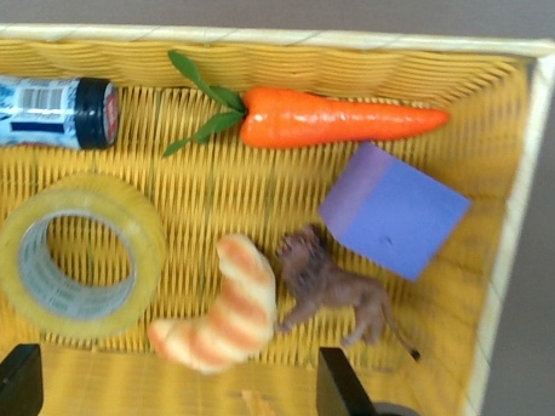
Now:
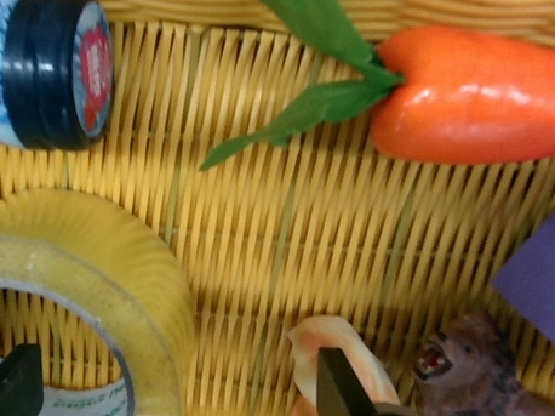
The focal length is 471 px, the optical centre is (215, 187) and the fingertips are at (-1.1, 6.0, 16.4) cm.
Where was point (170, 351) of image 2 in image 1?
[153, 246]
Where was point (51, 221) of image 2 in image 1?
[91, 185]
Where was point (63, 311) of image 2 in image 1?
[95, 236]
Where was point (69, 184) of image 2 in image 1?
[96, 169]
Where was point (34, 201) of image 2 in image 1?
[79, 178]
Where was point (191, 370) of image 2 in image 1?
[166, 270]
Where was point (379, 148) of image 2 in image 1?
[246, 142]
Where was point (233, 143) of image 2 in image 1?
[178, 143]
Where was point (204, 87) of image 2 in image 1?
[163, 117]
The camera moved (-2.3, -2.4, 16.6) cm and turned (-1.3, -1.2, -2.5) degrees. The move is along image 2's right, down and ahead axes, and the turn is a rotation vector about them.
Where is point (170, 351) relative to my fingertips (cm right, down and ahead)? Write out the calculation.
Match in image 1: (153, 246)
Lens distortion: small
Without the rotation = (153, 246) rotated by (1.3, 1.2, 2.5) degrees = (161, 233)
Shift in y = 233 - 351 = -118 px
Pixels from centre = 233 - 187 = 46 px
Depth = (focal length * move down - pixels from centre * move ahead) / shift = (471 * (-2.4) - 46 * 16.6) / (-118) = (-1130.4 - 763.6) / (-118) = -1894 / (-118) = 16.1 cm
Right of the camera = (x - centre x) * depth / focal length = (170 - 215) * 16.1 / 471 = -1.5 cm
Down from the camera = (y - centre y) * depth / focal length = (351 - 187) * 16.1 / 471 = 5.6 cm
Offset = (right, down, depth) - fingertips = (-1.5, 5.6, 16.1) - (-1.1, 6.0, 16.4) = (-0.4, -0.4, -0.3) cm
Between the fingers? yes
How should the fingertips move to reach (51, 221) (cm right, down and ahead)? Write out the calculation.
Match in image 1: (91, 185)
Lens distortion: small
Without the rotation = (91, 185) rotated by (1.3, 1.2, 2.5) degrees = (102, 169)
Shift in y = 169 - 221 = -52 px
Pixels from centre = 169 - 187 = -18 px
Depth = (focal length * move down - pixels from centre * move ahead) / shift = (471 * (-2.4) - (-18) * 16.6) / (-52) = (-1130.4 - (-298.8)) / (-52) = -831.6 / (-52) = 16.0 cm
Right of the camera = (x - centre x) * depth / focal length = (51 - 215) * 16.0 / 471 = -5.6 cm
Down from the camera = (y - centre y) * depth / focal length = (221 - 187) * 16.0 / 471 = 1.2 cm
Offset = (right, down, depth) - fingertips = (-5.6, 1.2, 16.0) - (-1.1, 6.0, 16.4) = (-4.5, -4.8, -0.4) cm
Between the fingers? no
